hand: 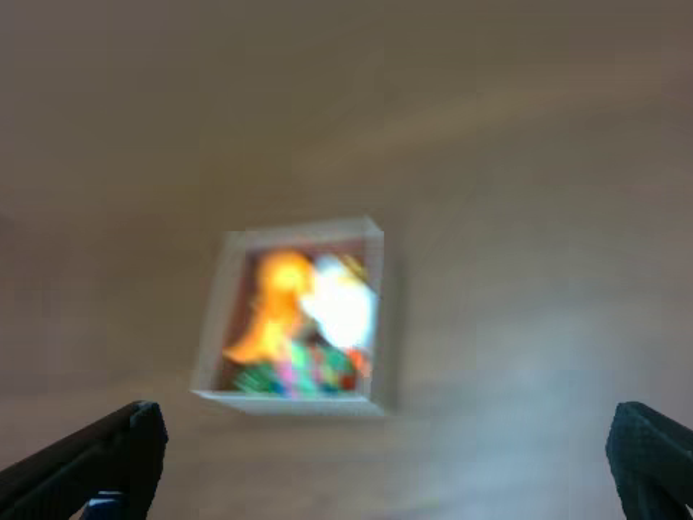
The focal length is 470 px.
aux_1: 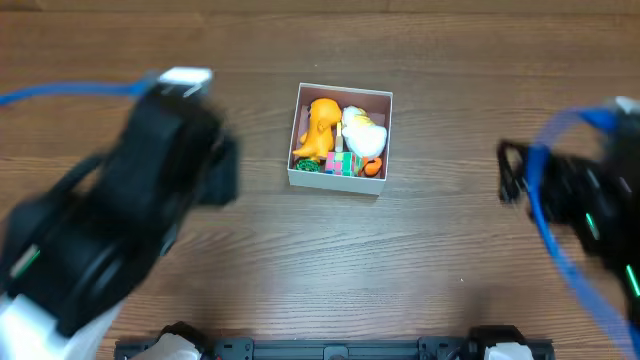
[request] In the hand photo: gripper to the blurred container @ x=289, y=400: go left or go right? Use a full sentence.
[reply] The blurred container @ x=289, y=400 lies to the gripper's left.
